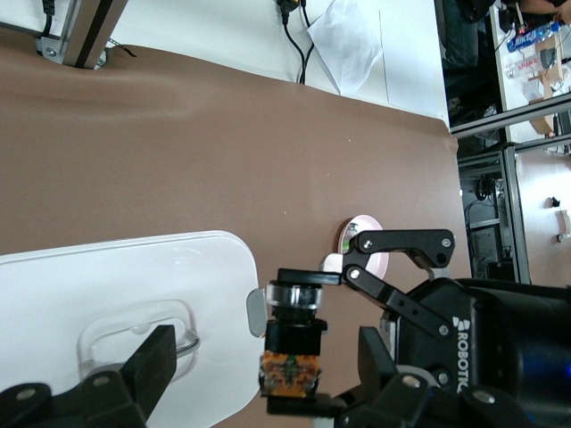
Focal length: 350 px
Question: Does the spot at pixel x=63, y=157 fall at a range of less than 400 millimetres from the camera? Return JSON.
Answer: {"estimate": false}

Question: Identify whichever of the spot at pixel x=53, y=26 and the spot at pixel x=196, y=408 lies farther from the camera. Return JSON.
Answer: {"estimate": "spot at pixel x=53, y=26"}

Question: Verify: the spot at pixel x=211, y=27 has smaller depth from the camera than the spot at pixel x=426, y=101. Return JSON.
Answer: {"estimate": true}

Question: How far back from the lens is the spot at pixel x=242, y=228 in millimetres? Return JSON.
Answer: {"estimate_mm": 645}

